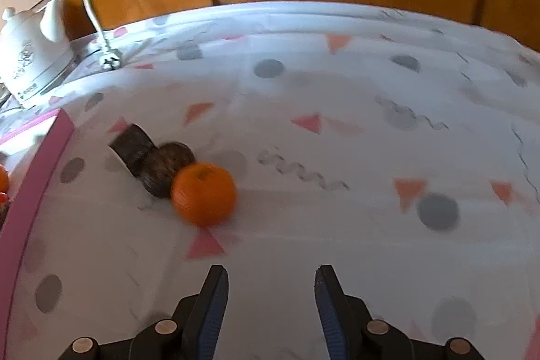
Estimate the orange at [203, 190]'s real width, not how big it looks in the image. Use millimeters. 38 mm
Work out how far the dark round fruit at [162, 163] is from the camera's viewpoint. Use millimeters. 183 mm
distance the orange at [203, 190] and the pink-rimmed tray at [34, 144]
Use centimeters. 29.6 cm
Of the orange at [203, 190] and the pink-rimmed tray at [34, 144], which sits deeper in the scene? The pink-rimmed tray
